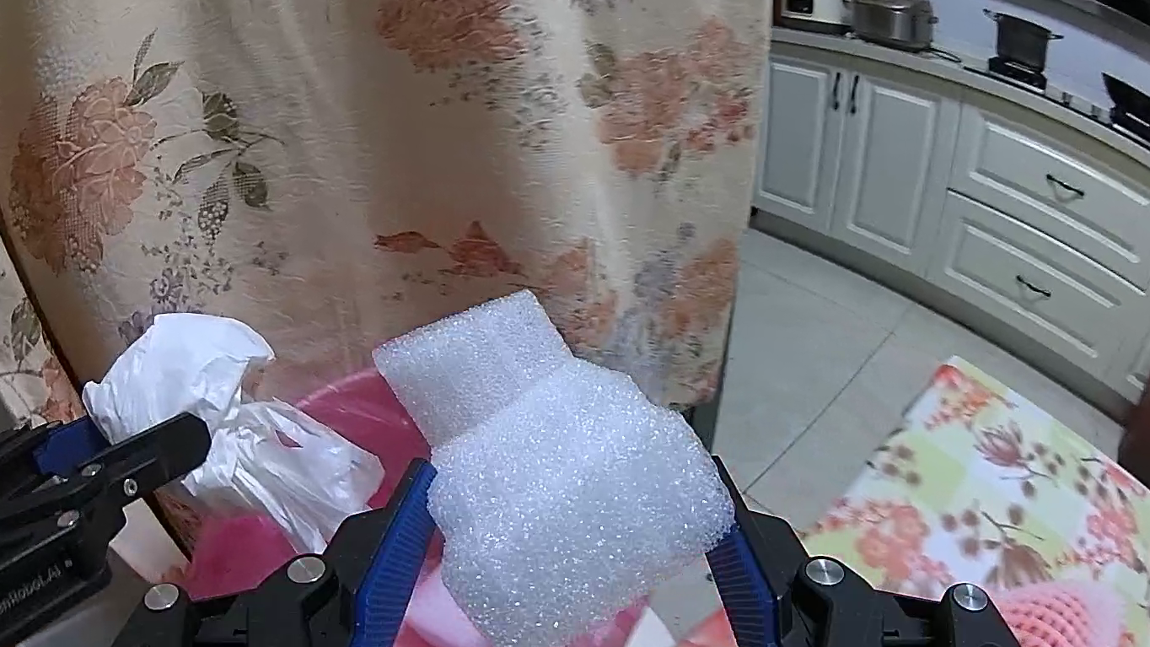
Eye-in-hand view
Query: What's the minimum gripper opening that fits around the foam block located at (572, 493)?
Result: 5.2cm
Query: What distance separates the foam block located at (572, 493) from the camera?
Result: 9.2cm
